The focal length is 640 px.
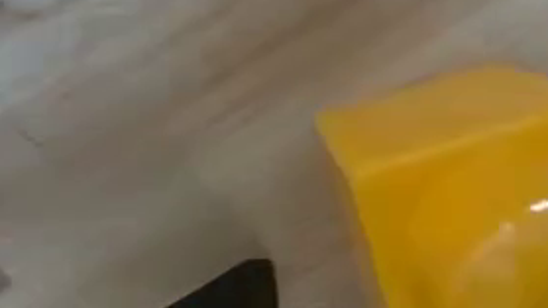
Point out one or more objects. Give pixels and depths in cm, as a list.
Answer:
- yellow brick [517,283]: 5.8 cm

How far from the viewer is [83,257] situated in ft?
0.34

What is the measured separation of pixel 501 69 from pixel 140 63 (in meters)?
0.05

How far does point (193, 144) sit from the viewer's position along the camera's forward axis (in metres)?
0.10

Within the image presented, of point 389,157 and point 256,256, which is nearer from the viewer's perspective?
point 389,157

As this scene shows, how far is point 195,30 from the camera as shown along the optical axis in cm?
9.7

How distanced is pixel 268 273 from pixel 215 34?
0.04m

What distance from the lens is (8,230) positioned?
0.10 meters

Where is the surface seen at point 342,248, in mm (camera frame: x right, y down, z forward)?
(12, 16, 106)

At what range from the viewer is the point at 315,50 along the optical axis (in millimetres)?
98

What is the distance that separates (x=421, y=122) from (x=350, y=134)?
0.034ft

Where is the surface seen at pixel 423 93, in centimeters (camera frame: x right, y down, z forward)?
(2.2, -0.9, 9.3)

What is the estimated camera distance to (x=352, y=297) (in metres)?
0.11

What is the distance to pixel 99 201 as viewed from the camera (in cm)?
10.3

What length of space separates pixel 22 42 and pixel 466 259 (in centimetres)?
7.0

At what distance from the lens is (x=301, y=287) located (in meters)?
0.11

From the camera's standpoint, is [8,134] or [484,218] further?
[8,134]
